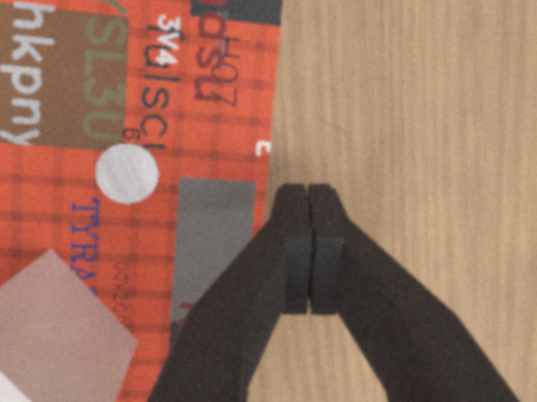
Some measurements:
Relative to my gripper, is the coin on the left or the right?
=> Left
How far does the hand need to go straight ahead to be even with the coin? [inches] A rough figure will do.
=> 1 inch
